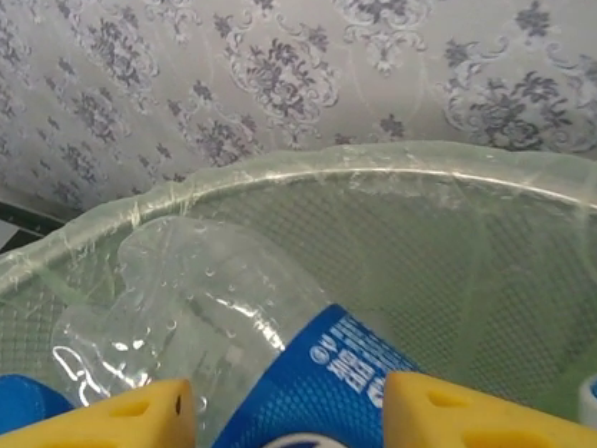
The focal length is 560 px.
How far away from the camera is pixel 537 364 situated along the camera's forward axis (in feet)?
0.59

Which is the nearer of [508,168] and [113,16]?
[508,168]

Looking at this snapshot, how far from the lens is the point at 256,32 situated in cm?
26.5

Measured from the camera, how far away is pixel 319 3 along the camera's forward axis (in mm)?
235

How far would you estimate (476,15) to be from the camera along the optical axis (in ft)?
0.68

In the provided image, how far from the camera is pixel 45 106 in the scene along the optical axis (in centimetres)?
42.5

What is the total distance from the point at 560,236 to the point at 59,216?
0.51m

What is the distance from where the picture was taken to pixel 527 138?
0.24m

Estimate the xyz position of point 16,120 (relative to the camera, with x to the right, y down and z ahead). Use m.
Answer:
(-0.244, -0.089, 0.471)

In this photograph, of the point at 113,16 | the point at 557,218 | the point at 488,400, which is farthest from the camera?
the point at 113,16

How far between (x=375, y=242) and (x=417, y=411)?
0.10 m

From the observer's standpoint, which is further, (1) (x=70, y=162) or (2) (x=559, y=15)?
(1) (x=70, y=162)

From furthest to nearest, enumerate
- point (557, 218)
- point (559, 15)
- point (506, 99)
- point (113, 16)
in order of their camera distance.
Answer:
point (113, 16), point (506, 99), point (559, 15), point (557, 218)

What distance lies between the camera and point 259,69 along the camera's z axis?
283mm

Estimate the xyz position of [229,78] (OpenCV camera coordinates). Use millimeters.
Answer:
(-37, -79, 299)

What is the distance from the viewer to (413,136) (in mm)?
271

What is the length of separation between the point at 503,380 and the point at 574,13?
5.04 inches

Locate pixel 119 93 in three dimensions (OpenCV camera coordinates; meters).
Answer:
(-0.119, -0.087, 0.363)

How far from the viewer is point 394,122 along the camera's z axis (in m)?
0.27

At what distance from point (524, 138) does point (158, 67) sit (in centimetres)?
20.5

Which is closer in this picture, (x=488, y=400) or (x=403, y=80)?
(x=488, y=400)

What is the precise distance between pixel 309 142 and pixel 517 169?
0.17 metres

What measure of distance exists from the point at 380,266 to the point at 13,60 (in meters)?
0.34
